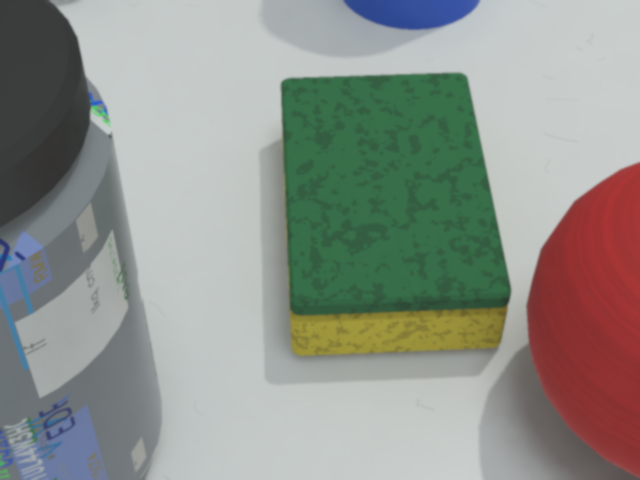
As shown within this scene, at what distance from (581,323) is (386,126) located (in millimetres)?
104

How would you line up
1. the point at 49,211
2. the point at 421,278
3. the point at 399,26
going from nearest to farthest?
1. the point at 49,211
2. the point at 421,278
3. the point at 399,26

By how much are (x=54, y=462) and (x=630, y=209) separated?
135 mm

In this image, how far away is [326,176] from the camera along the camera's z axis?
31.5cm

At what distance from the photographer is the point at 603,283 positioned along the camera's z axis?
0.243 m

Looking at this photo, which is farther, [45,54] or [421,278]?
[421,278]

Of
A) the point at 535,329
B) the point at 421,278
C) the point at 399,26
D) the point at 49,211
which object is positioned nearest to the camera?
the point at 49,211

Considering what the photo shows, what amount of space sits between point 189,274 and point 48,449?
0.096m

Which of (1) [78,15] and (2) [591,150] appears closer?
(2) [591,150]

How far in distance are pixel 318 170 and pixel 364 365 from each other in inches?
2.19

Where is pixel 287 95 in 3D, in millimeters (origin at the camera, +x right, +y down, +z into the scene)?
(-10, -43, 337)

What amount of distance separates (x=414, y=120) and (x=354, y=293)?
0.218 ft

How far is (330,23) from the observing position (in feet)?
1.307

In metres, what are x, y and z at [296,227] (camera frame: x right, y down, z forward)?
(-0.006, -0.003, 0.303)

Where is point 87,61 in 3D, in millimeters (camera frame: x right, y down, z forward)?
(-78, -60, 385)

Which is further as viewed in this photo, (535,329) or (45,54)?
(535,329)

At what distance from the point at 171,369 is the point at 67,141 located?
0.117 metres

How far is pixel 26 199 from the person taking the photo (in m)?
0.192

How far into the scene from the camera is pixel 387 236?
0.301 meters

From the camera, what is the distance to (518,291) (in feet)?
1.050

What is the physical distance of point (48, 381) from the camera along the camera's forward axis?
0.221 meters

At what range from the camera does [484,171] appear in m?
0.317

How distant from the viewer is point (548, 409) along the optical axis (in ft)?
0.967
